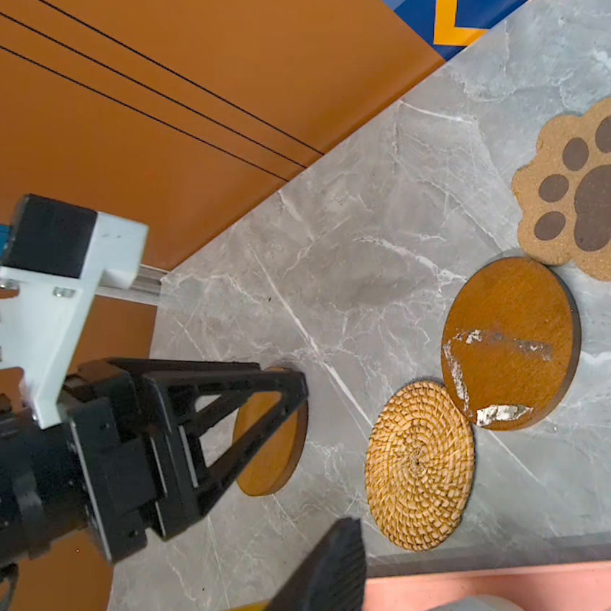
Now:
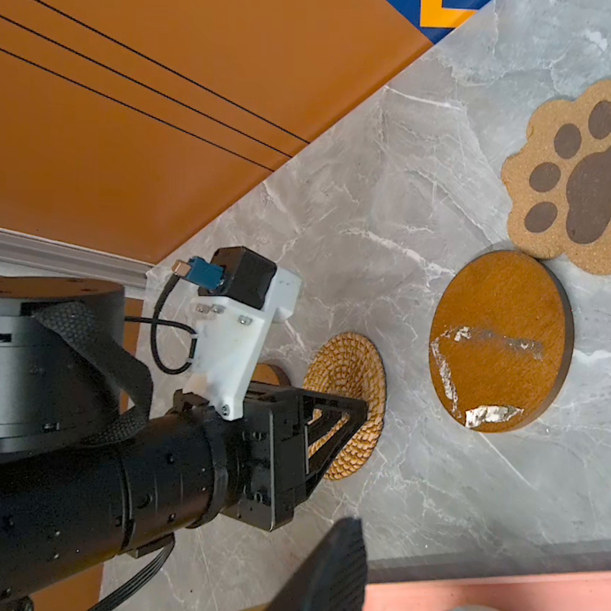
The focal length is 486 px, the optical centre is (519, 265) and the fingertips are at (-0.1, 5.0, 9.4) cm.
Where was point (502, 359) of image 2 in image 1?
[513, 360]
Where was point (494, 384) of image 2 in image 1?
[505, 384]
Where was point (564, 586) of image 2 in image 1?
[571, 575]
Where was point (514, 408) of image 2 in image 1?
[524, 407]
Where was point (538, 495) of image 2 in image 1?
[546, 490]
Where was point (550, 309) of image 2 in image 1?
[558, 313]
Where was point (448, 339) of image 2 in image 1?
[460, 342]
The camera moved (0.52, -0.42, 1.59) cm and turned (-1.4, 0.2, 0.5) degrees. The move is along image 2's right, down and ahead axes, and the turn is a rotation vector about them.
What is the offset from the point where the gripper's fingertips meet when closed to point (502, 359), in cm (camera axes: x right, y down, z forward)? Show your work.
Match in image 1: (513, 360)
Lens distortion: small
With the camera's turn undone = (513, 360) rotated by (1.4, -0.2, -0.5) degrees = (512, 348)
Parallax in y = 348 - 359 = -11 px
Pixels from centre = 348 - 265 = 83 px
Depth = (focal length * move down - pixels from centre * move ahead) / parallax = (486 * (-0.42) - 83 * 1.59) / (-11) = (-204.12 - 131.97) / (-11) = -336.09 / (-11) = 30.6 cm
Right of the camera: about -1.1 cm
Down from the camera: about 5.5 cm
Offset = (right, down, depth) - fingertips = (-1.1, 5.5, 30.6) - (-0.1, 5.0, 9.4) = (-1.0, 0.5, 21.2) cm
Between the fingers? no
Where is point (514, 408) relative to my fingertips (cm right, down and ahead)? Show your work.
Match in image 1: (524, 407)
Lens distortion: small
With the camera's turn undone = (524, 407) rotated by (1.4, -0.2, -0.5) degrees = (523, 394)
Parallax in y = 394 - 408 = -14 px
Pixels from centre = 394 - 265 = 129 px
Depth = (focal length * move down - pixels from centre * move ahead) / parallax = (486 * (-0.42) - 129 * 1.59) / (-14) = (-204.12 - 205.11) / (-14) = -409.23 / (-14) = 29.2 cm
Right of the camera: about -0.3 cm
Down from the camera: about 8.0 cm
Offset = (right, down, depth) - fingertips = (-0.3, 8.0, 29.2) - (-0.1, 5.0, 9.4) = (-0.2, 3.0, 19.8) cm
Between the fingers? no
